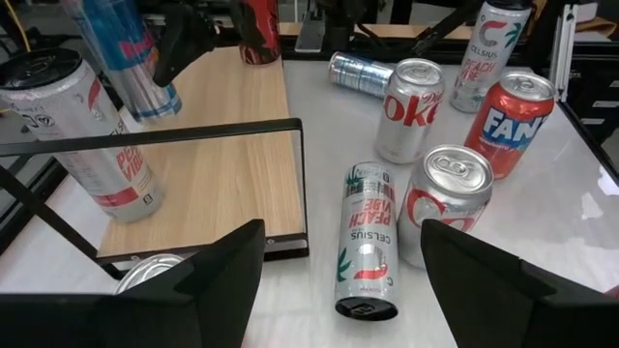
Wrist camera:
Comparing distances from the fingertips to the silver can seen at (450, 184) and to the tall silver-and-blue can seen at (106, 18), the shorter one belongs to the silver can.
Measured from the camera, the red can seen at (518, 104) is three hundred fourteen millimetres away.
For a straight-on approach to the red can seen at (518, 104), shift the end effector one hundred ninety-eight millimetres right and eighteen millimetres up.
